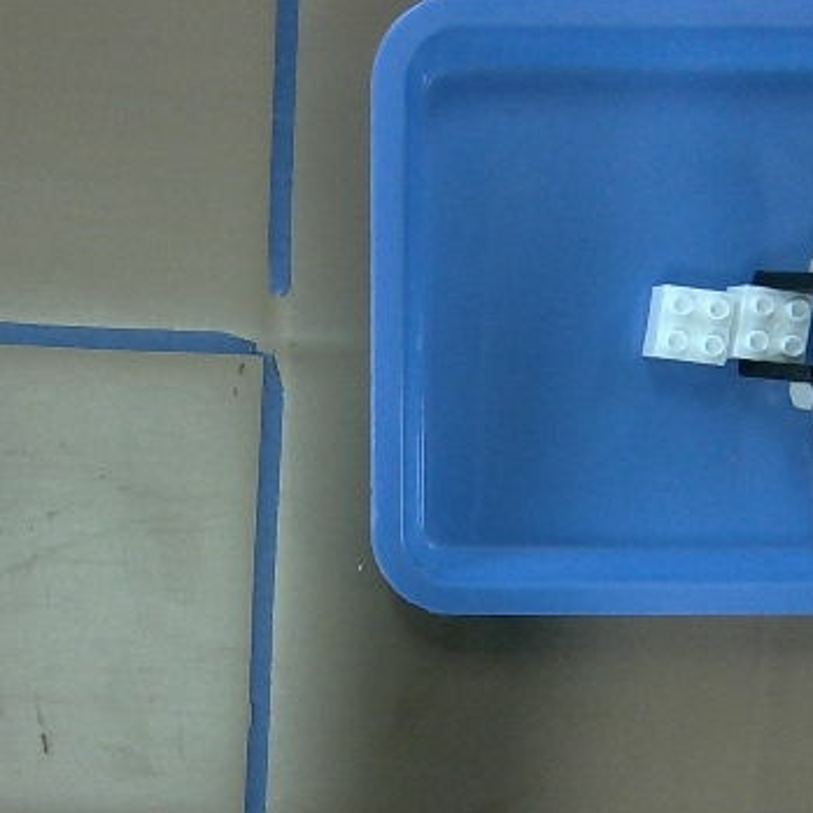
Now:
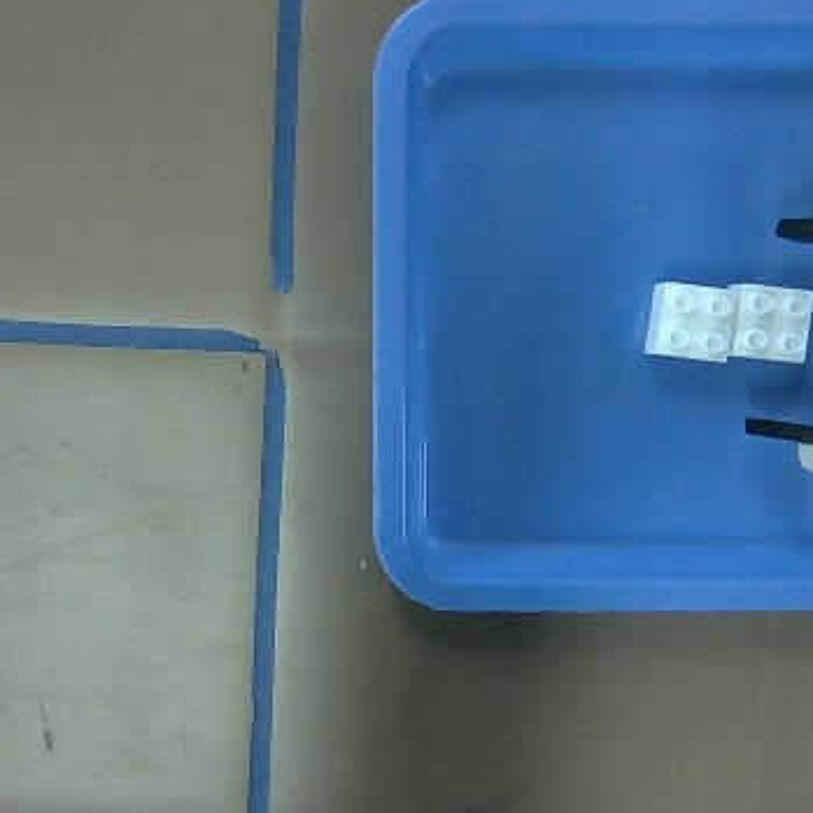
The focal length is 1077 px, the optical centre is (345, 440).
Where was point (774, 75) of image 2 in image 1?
[772, 78]
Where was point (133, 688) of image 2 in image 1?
[130, 691]
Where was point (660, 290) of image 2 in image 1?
[658, 292]
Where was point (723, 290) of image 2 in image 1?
[721, 292]
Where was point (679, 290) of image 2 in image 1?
[677, 292]
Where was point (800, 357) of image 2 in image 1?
[800, 359]
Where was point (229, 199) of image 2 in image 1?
[226, 201]
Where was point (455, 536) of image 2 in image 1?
[453, 539]
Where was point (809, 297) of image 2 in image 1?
[809, 300]
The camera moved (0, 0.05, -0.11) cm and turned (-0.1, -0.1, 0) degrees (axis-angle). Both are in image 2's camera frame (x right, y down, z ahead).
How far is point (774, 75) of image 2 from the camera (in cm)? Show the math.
Match in image 1: (772, 78)
Lens distortion: small
Without the rotation = (772, 78) rotated by (0.1, 0.1, 0) degrees = (774, 76)
Shift in y = 76 - 75 = 1 px, too small to triangulate
Depth ≈ 48.1 cm
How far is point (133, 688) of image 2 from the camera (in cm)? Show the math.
Match in image 1: (130, 691)
Lens distortion: small
Without the rotation = (130, 691) rotated by (0.1, 0.1, 0) degrees = (132, 689)
Shift in x = 132 - 133 = -1 px, too small to triangulate
Depth ≈ 51.8 cm
